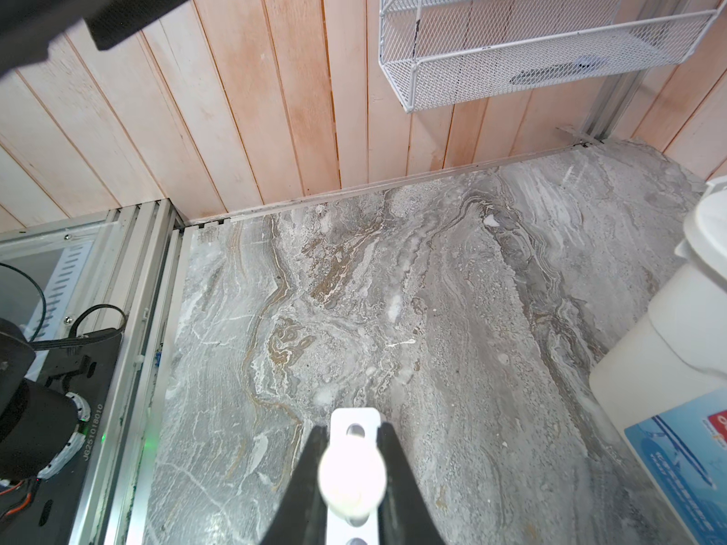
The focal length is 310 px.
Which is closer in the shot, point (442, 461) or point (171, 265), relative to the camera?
point (442, 461)

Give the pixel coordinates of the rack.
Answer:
(362, 414)

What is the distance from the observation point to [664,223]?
39.0 centimetres

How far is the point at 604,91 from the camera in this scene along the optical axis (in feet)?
1.658

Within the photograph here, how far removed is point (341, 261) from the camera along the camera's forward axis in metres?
0.375

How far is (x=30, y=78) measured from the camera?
12.75 inches

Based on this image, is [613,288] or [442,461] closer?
[442,461]

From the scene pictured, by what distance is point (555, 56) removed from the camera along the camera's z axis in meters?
0.328

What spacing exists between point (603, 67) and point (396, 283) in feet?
1.059

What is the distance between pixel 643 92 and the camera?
0.481 metres

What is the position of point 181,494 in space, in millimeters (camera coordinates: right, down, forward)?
(-147, 167, 240)

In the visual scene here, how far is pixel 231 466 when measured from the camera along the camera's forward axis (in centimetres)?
25.1

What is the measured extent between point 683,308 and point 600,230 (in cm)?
24.9

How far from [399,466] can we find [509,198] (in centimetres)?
43.0

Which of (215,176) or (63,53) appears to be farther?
(215,176)

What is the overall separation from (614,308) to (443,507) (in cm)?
25.4

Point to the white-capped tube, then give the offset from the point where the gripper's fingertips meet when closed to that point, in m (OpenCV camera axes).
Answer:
[352, 476], offset (0.003, -0.007, -0.028)

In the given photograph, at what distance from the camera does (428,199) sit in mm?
436

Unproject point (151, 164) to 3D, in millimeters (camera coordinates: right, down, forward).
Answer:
(-308, -147, 423)
